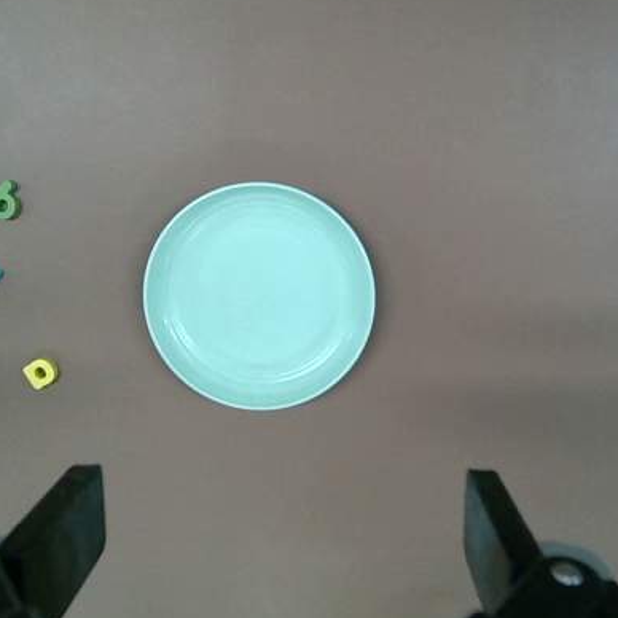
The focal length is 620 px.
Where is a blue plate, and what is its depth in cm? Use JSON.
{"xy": [257, 287], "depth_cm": 54.7}
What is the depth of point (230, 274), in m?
0.545
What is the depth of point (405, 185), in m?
0.540
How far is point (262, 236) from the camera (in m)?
0.539
